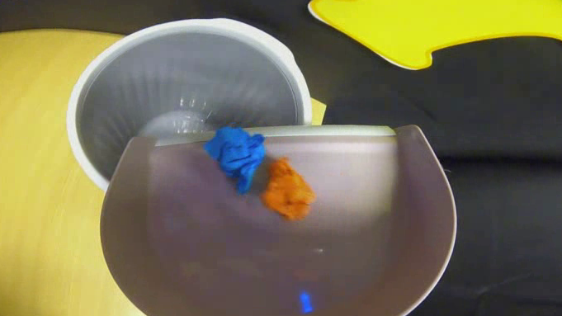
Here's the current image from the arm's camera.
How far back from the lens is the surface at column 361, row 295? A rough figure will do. 13 cm
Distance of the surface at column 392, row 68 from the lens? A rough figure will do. 30 cm
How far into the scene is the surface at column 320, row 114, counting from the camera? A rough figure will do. 51 cm
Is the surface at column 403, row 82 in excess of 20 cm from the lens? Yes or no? yes
